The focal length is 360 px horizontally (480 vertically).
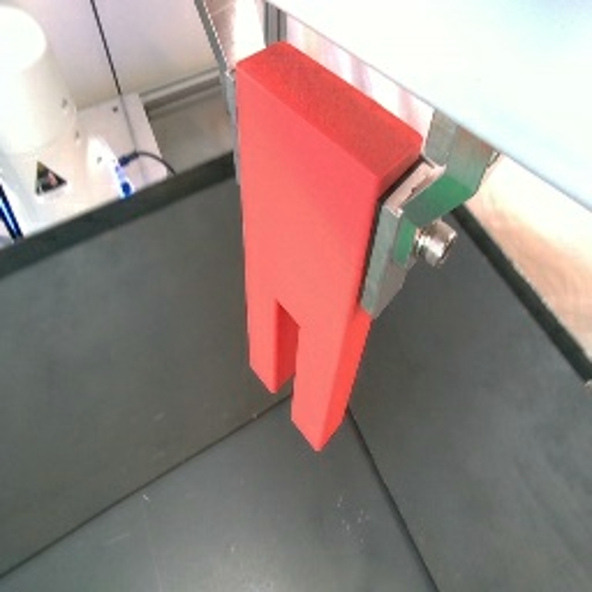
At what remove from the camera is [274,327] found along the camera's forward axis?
0.193 meters

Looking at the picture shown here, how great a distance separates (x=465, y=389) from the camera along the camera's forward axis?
0.365m

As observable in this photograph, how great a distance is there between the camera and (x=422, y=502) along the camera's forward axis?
14.90 inches

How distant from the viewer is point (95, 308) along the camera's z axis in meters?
0.361

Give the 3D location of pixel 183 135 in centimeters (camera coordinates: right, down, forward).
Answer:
(-22.0, -25.6, 75.4)

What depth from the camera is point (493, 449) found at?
0.345 metres

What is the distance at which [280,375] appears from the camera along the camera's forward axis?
229 millimetres

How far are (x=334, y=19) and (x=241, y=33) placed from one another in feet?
0.196

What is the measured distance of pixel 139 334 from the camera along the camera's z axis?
14.92 inches

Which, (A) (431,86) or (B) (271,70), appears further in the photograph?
(B) (271,70)

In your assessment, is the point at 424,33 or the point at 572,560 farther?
the point at 572,560

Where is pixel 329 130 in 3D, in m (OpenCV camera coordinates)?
(0.013, -0.039, 0.112)

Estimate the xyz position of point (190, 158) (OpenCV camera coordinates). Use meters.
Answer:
(-0.195, -0.209, 0.717)

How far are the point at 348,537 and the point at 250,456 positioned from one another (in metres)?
0.127

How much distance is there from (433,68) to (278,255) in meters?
0.095

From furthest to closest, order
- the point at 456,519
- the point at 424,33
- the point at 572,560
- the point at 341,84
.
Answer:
the point at 456,519
the point at 572,560
the point at 341,84
the point at 424,33

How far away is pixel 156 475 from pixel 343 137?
38.8cm

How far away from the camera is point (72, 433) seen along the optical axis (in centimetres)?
37.0

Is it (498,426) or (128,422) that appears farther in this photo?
(128,422)

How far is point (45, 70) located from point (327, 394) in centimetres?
43.8

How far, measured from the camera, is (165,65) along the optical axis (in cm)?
82.7

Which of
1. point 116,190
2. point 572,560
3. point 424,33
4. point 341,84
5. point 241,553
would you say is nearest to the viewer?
point 424,33

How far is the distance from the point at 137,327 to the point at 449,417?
331mm
